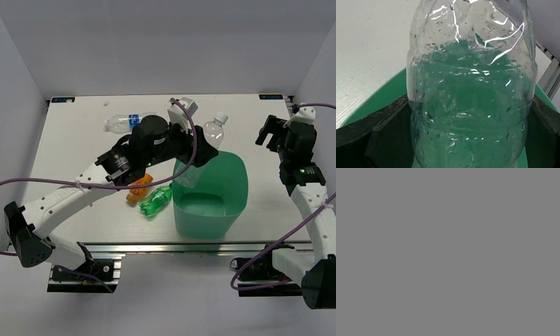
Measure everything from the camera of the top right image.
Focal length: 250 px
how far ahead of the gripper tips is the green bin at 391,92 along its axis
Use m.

about 0.034 m

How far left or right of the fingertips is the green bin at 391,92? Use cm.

left: 7.1 cm

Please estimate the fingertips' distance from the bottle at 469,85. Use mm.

about 46 mm

